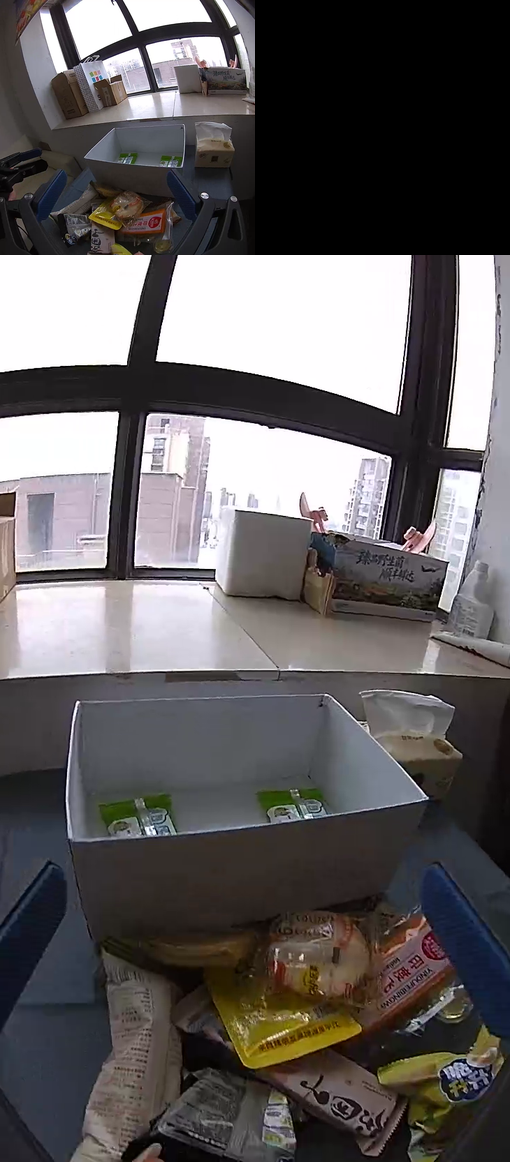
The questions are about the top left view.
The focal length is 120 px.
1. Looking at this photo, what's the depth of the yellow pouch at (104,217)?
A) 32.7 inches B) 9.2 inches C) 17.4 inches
B)
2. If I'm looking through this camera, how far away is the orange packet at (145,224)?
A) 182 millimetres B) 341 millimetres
A)
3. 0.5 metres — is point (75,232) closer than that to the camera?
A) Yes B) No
A)
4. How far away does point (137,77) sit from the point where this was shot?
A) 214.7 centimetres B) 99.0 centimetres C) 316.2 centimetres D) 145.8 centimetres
B)
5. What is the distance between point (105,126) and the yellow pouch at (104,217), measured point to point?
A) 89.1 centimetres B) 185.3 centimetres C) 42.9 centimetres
C)
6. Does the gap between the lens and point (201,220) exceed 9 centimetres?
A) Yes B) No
B)
